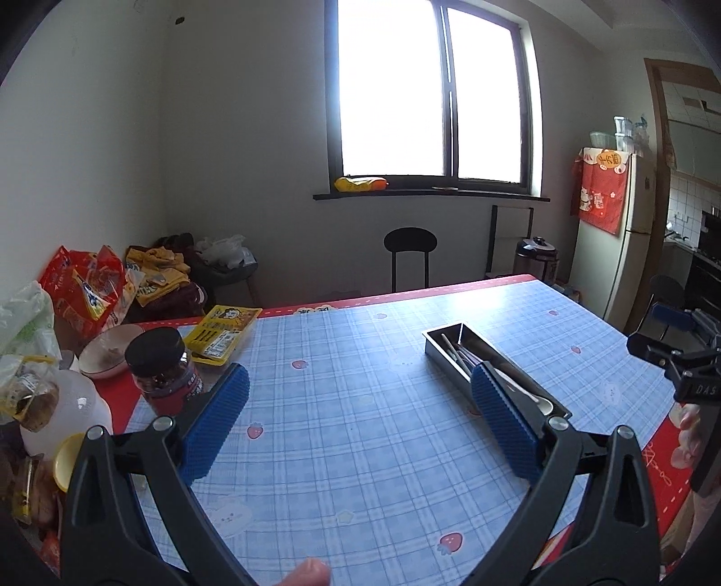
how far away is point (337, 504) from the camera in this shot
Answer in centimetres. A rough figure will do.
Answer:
24 cm
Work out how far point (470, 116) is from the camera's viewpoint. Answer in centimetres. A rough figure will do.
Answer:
137 cm
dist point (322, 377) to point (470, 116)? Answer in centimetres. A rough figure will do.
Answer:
170 cm
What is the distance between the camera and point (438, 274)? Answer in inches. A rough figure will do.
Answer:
62 in
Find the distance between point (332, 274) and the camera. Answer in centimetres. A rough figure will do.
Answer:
141 cm
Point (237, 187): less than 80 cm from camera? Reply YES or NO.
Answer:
NO
